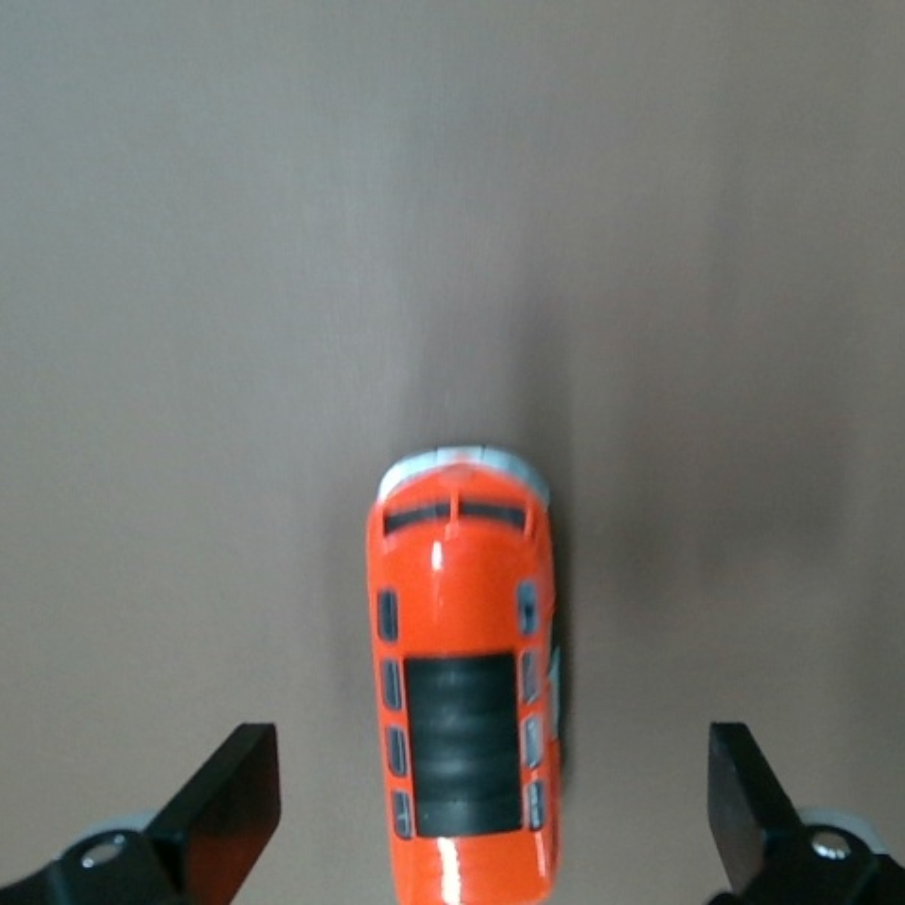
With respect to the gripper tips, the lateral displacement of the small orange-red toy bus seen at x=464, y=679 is 1.0 cm to the left.
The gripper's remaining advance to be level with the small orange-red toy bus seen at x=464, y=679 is 2.9 cm.
